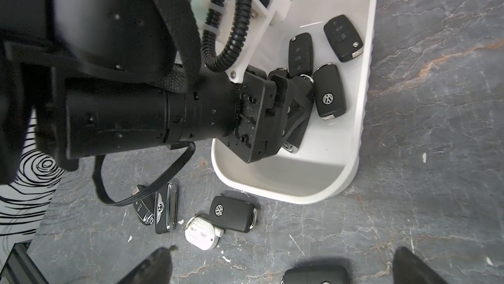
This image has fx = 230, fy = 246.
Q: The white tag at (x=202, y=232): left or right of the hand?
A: Left.
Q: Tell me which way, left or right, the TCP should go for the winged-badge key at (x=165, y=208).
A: Left.
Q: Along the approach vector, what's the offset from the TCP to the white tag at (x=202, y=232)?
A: 13.8 centimeters.
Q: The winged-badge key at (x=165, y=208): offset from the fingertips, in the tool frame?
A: Left by 17.3 centimeters, then down by 16.4 centimeters, then forward by 18.2 centimeters.
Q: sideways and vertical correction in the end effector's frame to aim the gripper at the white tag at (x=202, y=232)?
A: Left by 10.3 centimeters, then down by 15.9 centimeters.
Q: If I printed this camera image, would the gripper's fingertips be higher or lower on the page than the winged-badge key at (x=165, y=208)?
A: Lower.
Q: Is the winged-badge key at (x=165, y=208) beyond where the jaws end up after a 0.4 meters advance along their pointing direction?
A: No.
